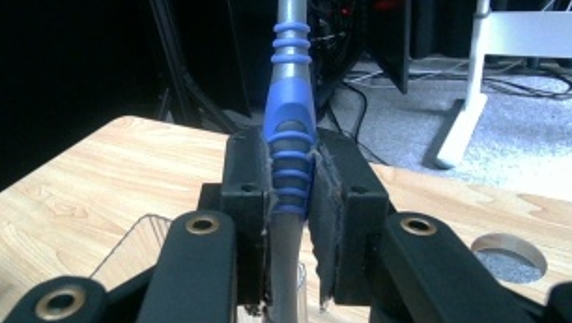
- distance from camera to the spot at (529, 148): 55.8 inches
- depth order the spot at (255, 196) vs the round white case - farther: No round white case visible
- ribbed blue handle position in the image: (292, 140)
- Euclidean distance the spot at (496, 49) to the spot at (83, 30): 55.6 inches
